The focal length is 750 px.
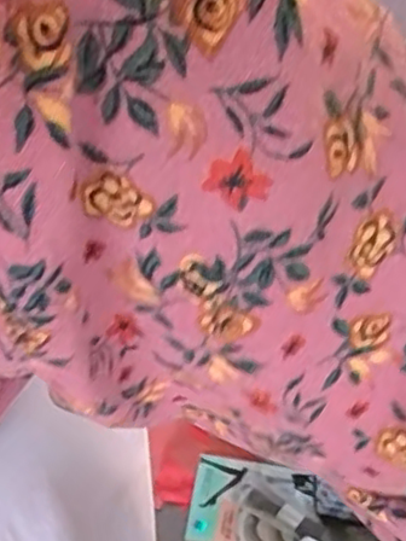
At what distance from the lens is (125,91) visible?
133mm

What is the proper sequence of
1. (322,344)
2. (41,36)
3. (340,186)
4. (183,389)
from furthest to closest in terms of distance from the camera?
(183,389) > (322,344) > (340,186) > (41,36)

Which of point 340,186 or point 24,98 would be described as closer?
point 24,98

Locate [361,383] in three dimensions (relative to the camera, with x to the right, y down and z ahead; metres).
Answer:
(0.042, 0.030, 0.196)

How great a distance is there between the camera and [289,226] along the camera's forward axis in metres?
0.159

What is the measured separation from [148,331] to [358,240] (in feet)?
0.181

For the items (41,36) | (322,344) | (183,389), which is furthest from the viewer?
(183,389)

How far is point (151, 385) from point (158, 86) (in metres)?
0.110

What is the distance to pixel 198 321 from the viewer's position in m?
0.177

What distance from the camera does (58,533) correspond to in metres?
0.266

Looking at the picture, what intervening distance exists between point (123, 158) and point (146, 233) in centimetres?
2.0

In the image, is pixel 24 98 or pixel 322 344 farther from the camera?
pixel 322 344

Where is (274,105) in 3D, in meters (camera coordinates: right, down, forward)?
(0.013, -0.029, 0.143)

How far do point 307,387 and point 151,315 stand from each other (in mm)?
45

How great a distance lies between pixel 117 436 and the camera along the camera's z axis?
310 mm

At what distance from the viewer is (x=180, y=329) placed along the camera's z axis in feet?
0.592

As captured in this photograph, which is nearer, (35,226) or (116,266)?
(35,226)

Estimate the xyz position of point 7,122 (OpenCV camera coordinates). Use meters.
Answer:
(-0.033, -0.024, 0.128)

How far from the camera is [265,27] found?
13.7 centimetres

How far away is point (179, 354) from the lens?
0.628 ft

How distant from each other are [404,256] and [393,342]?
0.024 m

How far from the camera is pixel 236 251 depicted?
0.162 m

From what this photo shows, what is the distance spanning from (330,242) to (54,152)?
0.221 ft
